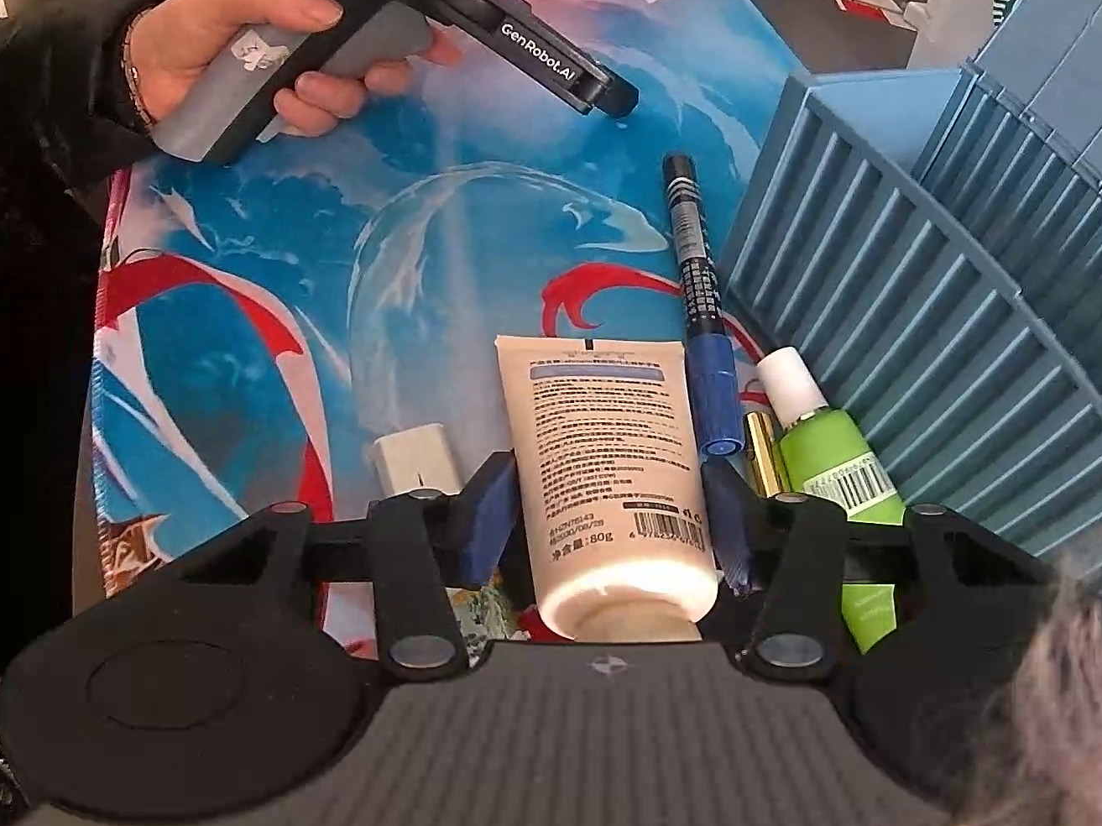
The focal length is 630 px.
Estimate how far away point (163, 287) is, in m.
0.20
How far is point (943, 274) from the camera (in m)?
0.14
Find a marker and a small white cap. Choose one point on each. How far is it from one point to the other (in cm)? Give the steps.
Marker: pixel (709, 355), depth: about 19.7 cm
Small white cap: pixel (793, 393), depth: about 19.1 cm
Offset across the image: about 2.9 cm
Depth offset = 19.7 - 19.1 = 0.6 cm
Distance = sqrt(offset across the image^2 + depth offset^2) = sqrt(2.9^2 + 0.6^2) = 3.0 cm
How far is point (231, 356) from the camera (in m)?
0.19
